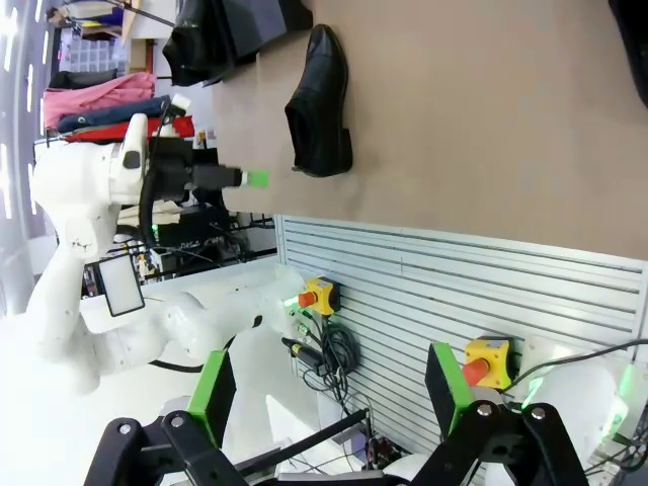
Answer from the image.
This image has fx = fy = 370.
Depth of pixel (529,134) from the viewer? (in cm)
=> It's 36.1 centimeters away.
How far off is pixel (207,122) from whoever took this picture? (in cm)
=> It's 329.4 centimeters away.
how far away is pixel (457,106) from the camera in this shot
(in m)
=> It's 0.430 meters away.
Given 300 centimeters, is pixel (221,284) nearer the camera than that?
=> Yes
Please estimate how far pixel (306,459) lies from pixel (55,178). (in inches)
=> I get 41.4 inches.
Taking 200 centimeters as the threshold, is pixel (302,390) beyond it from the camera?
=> No
